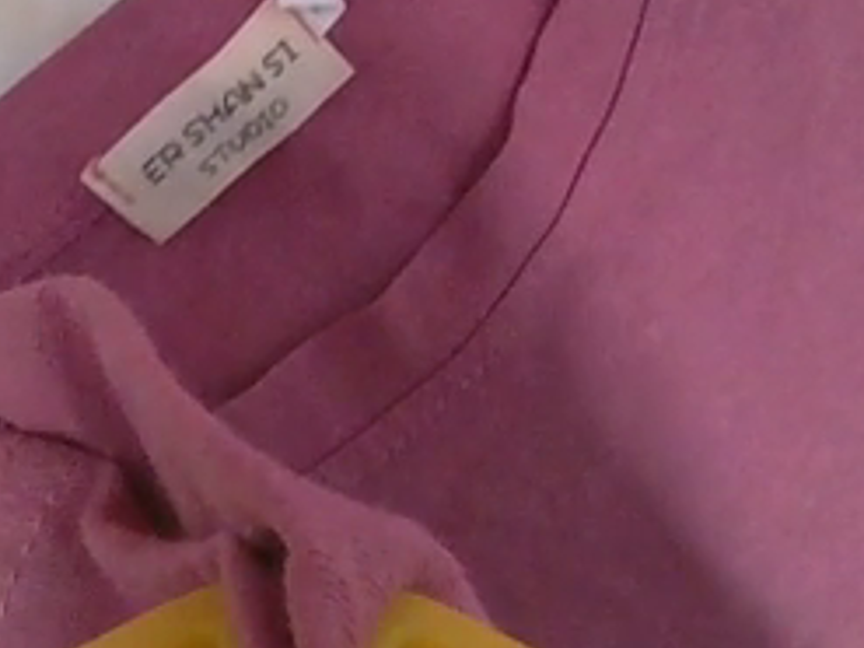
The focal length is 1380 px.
I'm about to grab the white label at [278, 71]. How wide is it? (in inches) 0.6 in
Tell me the distance from the viewpoint to the white label at [278, 71]. (in inches) 8.3 in
Quick question, how long is the white label at [278, 71]? (in inches) 1.6 in
